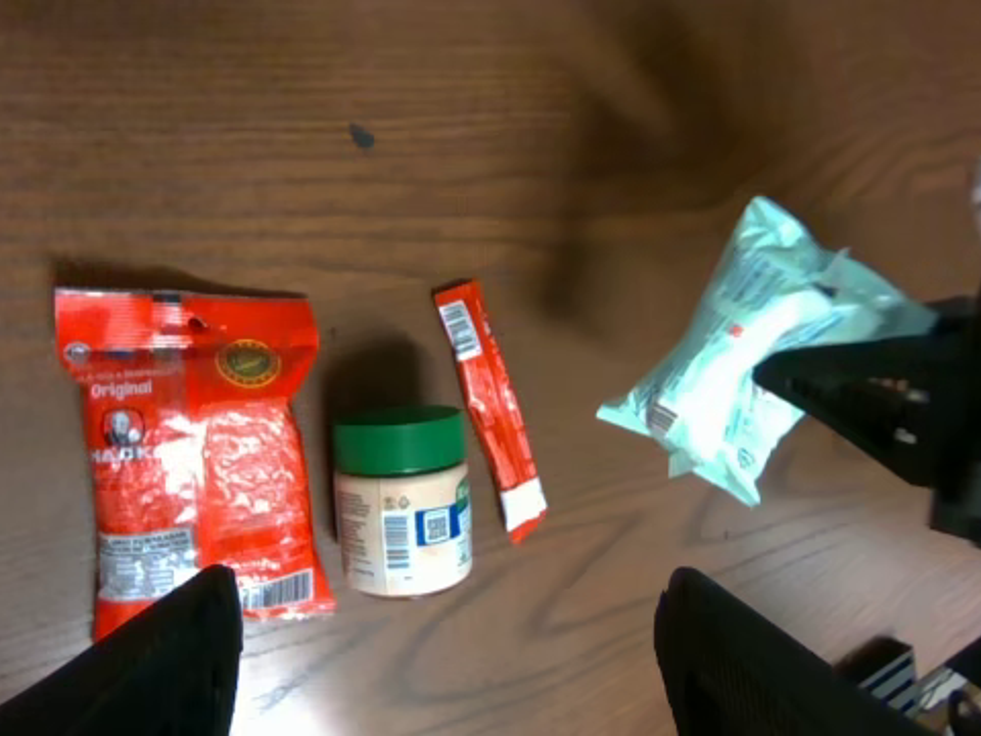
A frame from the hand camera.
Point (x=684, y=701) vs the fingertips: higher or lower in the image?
lower
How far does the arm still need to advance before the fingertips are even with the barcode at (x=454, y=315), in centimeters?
28.2 cm
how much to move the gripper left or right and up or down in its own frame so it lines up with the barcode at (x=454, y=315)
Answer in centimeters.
0.6 cm right, then 6.7 cm down
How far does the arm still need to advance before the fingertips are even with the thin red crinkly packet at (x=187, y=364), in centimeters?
19.5 cm
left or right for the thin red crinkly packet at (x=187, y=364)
left
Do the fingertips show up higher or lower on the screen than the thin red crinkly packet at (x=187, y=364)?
lower
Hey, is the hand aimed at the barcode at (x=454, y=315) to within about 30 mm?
no
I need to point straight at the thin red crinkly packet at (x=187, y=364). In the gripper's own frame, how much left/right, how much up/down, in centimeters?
11.4 cm left, then 5.6 cm down
